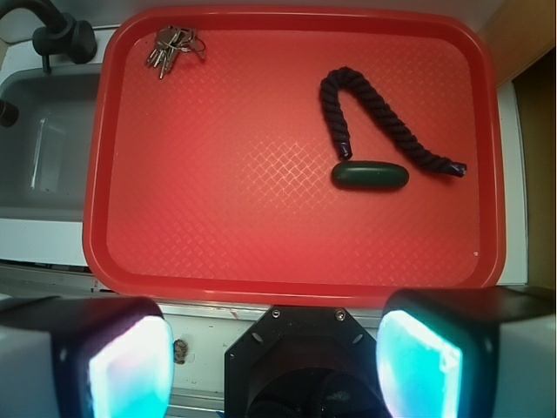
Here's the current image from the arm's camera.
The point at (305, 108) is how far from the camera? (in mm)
Roughly 299 millimeters.
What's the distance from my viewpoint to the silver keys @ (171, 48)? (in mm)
The camera is 302 millimeters from the silver keys @ (171, 48).
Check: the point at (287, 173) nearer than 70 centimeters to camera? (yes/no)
yes
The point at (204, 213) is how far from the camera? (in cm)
Approximately 29.3 centimeters.
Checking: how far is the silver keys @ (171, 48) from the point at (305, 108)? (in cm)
My estimate is 16.0 centimeters.
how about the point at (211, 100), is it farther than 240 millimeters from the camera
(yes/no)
yes
